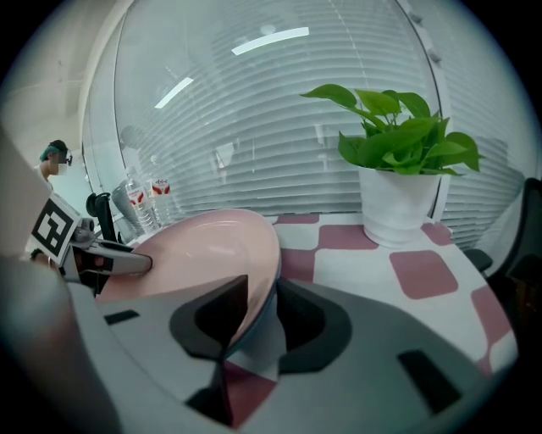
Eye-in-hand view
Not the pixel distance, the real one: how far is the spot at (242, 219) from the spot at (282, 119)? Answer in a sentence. Going straight from the spot at (242, 219) to the spot at (282, 119) covers 21cm.
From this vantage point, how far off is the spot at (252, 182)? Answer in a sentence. The distance from the camera to the spot at (252, 182) comes out to 30cm.
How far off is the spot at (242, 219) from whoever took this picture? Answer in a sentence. In camera coordinates, the spot at (242, 219) has a depth of 17cm.
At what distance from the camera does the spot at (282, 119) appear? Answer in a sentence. The spot at (282, 119) appears at a camera distance of 21cm.
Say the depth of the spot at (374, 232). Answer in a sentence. Measured from the camera, the spot at (374, 232) is 14cm away.
